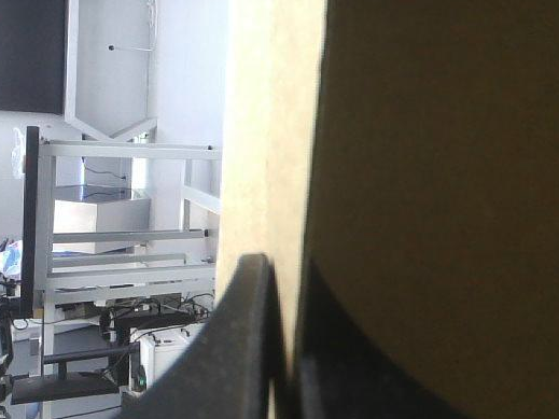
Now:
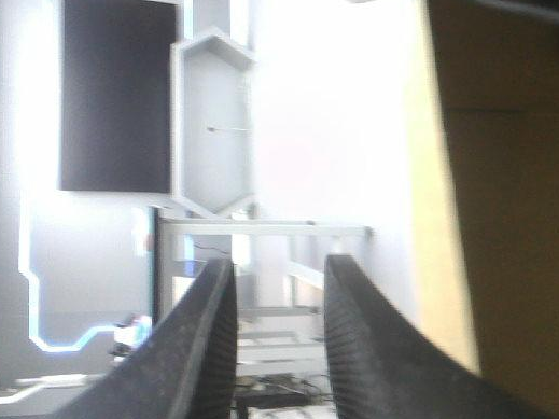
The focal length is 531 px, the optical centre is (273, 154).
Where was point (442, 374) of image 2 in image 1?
on the gripper
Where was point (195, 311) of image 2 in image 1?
on the gripper
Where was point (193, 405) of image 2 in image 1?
on the gripper
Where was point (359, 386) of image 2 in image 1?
on the gripper
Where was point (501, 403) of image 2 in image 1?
on the gripper
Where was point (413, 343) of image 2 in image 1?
on the gripper
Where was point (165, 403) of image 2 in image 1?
on the gripper
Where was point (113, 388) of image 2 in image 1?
on the gripper
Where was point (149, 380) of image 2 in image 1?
on the gripper
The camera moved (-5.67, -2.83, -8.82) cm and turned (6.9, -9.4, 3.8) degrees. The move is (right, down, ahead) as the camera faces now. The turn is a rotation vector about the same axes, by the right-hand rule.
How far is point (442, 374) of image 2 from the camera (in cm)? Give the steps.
Match in image 1: it moves with the camera, so can't triangulate
Depth by eye ≈ 7.2 cm
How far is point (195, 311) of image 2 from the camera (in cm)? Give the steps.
Match in image 1: it moves with the camera, so can't triangulate
Depth by eye ≈ 9.2 cm
